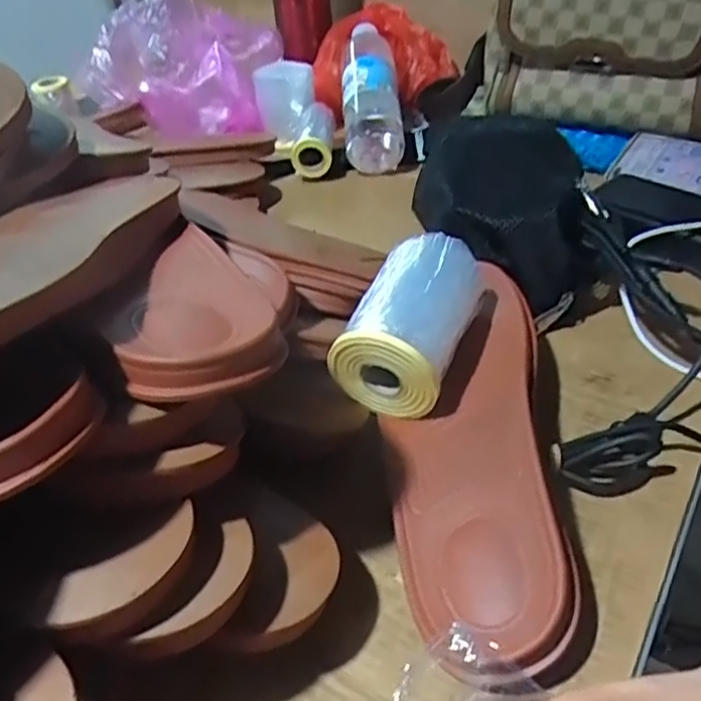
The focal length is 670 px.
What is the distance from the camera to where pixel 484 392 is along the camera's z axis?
1.309ft

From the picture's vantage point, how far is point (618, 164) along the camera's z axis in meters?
0.653

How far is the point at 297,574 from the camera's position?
30.7 cm

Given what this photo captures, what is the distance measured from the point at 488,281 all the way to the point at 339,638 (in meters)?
0.256

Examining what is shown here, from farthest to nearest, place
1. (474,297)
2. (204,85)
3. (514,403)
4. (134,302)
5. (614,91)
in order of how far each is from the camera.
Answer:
(204,85)
(614,91)
(474,297)
(514,403)
(134,302)

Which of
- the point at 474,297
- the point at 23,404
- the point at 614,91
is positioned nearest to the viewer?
the point at 23,404

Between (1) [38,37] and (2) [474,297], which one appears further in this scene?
(1) [38,37]

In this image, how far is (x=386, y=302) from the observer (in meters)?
0.396

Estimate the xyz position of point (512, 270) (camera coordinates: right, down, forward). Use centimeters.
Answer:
(11.5, -5.7, 47.8)

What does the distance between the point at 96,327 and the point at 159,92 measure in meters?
0.629

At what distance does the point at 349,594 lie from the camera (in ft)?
1.105

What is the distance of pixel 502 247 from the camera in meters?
0.473

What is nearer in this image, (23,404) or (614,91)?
(23,404)

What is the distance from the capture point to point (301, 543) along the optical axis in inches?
12.64

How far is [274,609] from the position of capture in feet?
0.951

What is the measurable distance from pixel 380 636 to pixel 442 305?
18.5cm

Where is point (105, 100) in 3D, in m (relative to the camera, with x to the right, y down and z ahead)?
(-0.281, -0.287, 0.773)

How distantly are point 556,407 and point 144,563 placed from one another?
0.279 m

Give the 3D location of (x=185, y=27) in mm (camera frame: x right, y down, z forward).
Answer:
(-188, -369, 770)

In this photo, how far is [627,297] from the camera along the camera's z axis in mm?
473

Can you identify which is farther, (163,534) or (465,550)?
(465,550)

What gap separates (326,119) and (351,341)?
1.549ft

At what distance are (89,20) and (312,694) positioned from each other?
87.5 cm
